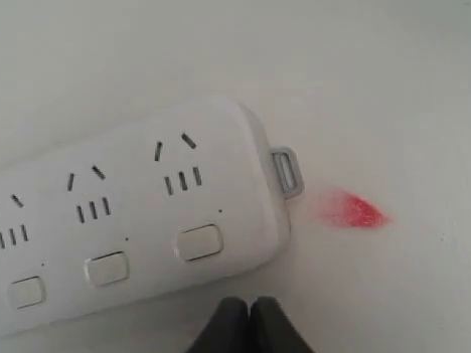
[INFO] gripper opening for the switch at x=196, y=243 (m): 0.011
[INFO] lens-to-switch at x=196, y=243 distance (m): 0.192
[INFO] the switch at x=196, y=243 len (m): 0.018
[INFO] the power strip depth value (m): 0.196
